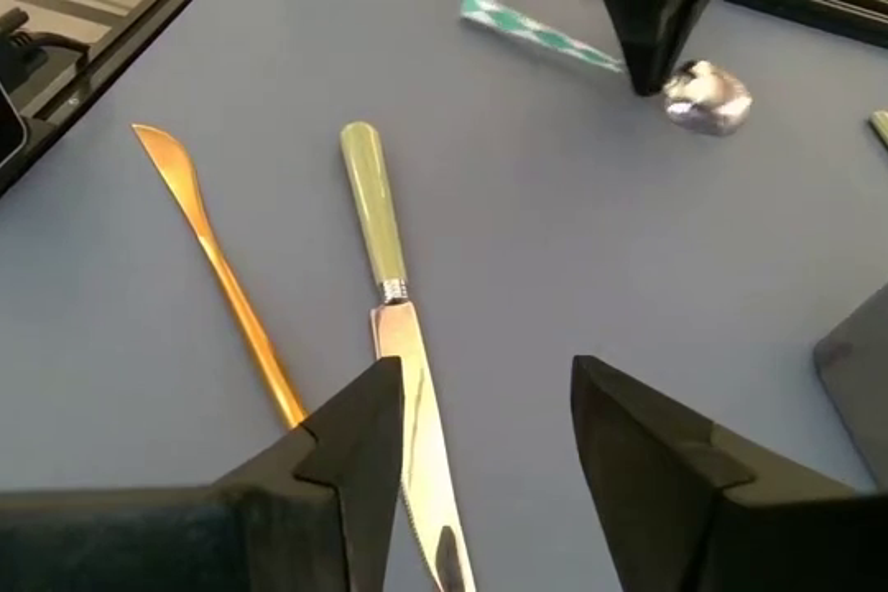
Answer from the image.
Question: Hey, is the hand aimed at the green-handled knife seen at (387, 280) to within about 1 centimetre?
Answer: No

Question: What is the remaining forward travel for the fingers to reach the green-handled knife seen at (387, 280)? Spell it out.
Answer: Twelve centimetres

